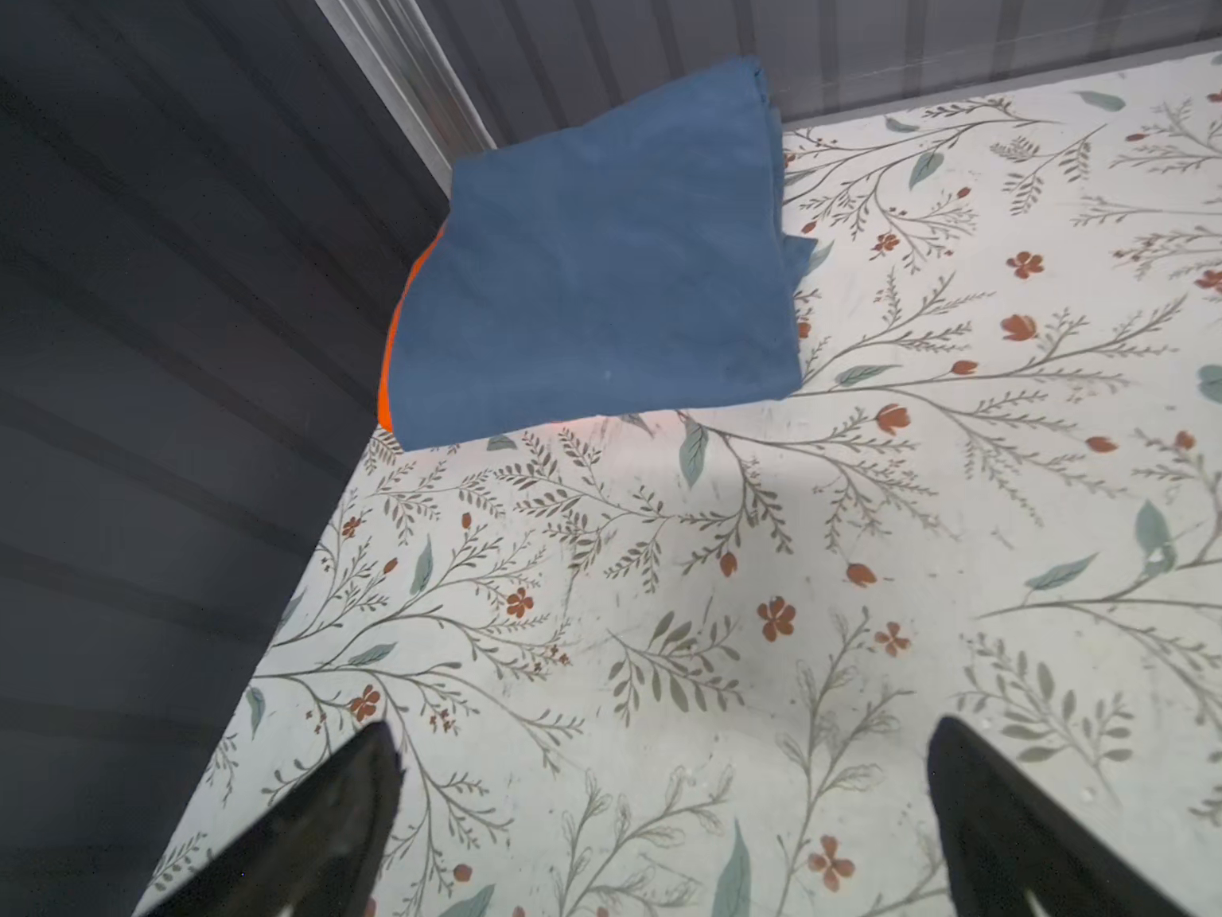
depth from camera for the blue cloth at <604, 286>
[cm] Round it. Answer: 30
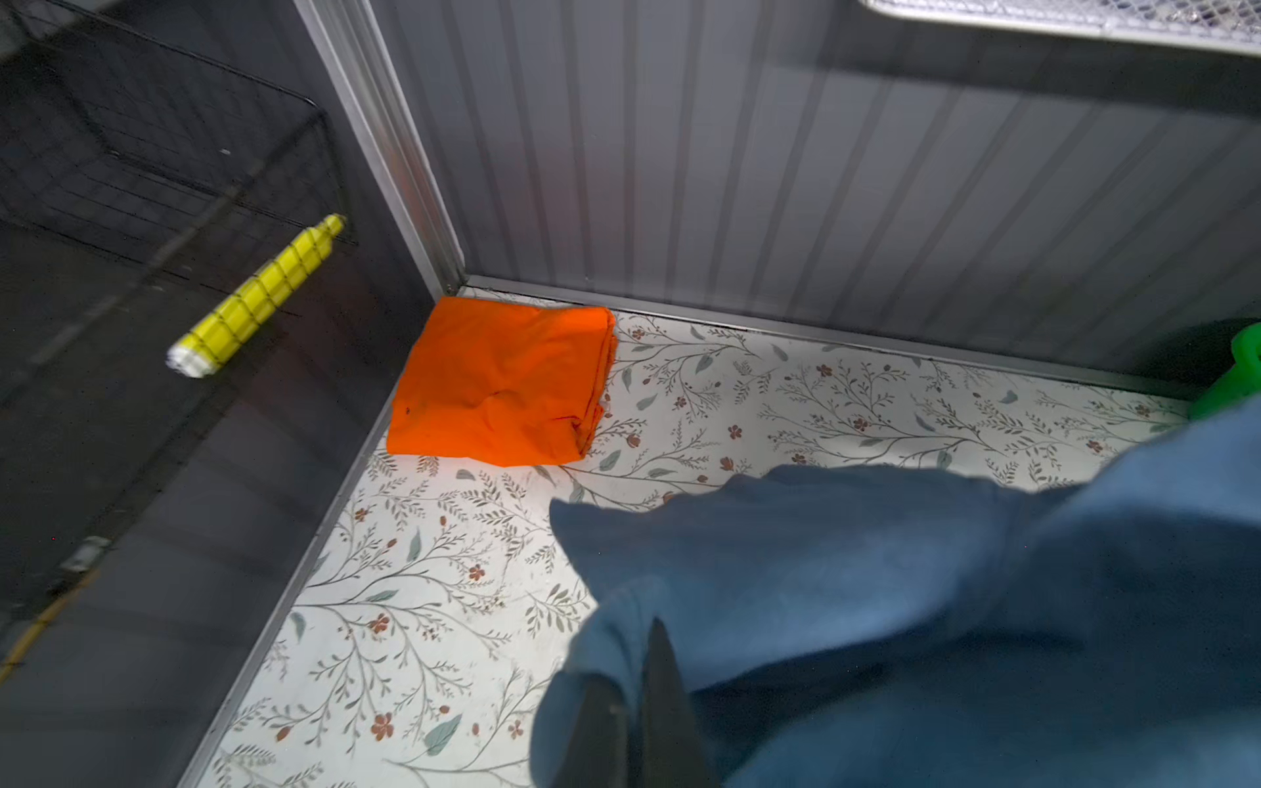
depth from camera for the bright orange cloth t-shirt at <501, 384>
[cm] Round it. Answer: 51
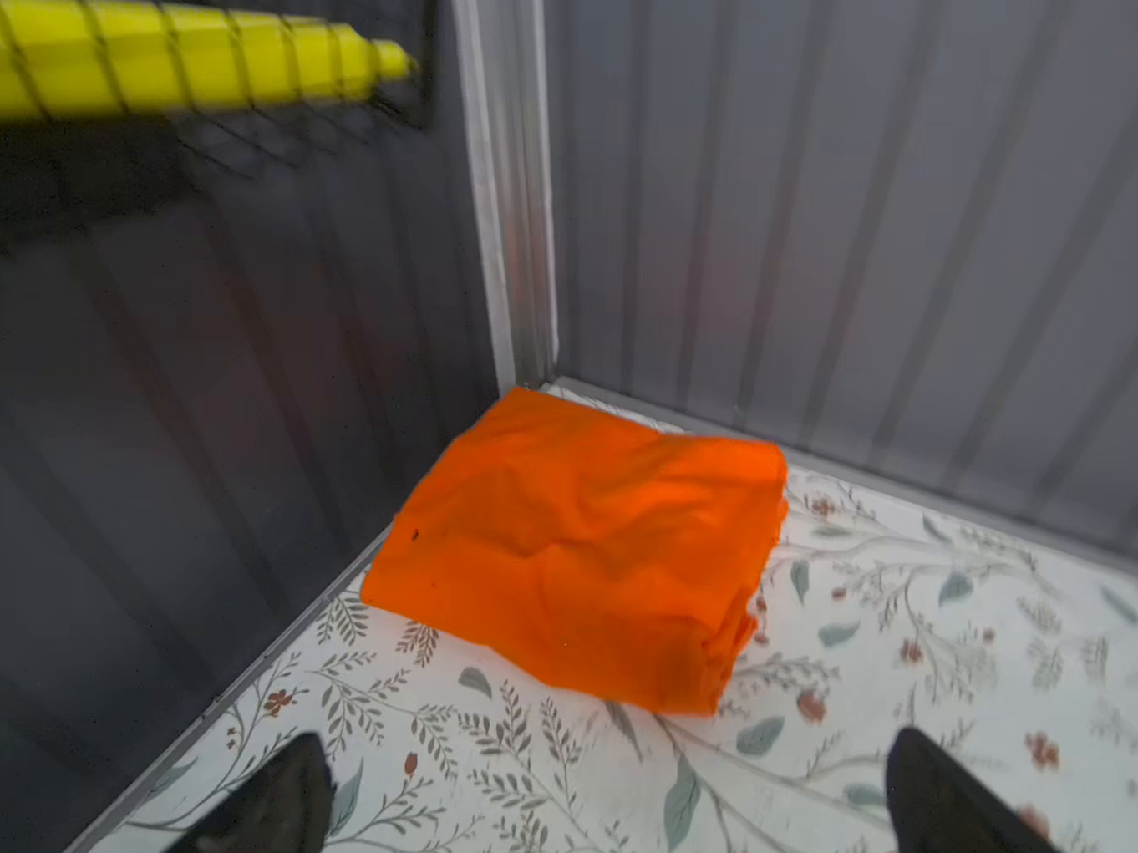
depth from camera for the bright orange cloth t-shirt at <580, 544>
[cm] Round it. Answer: 34
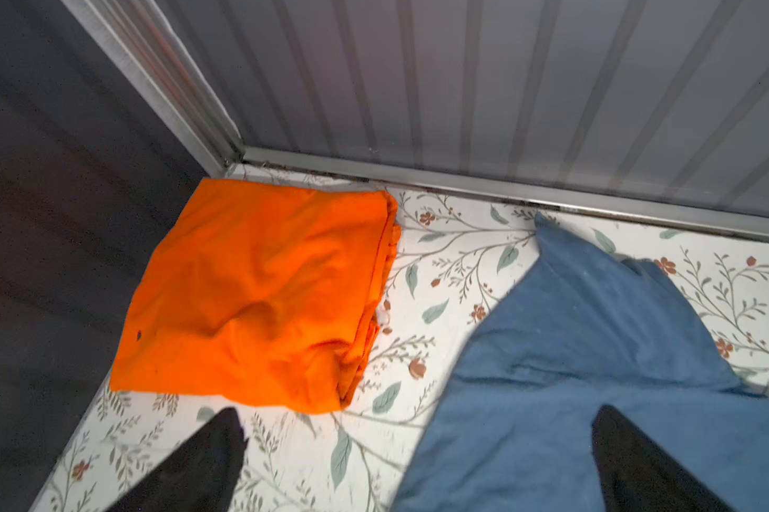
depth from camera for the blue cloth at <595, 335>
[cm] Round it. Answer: 32
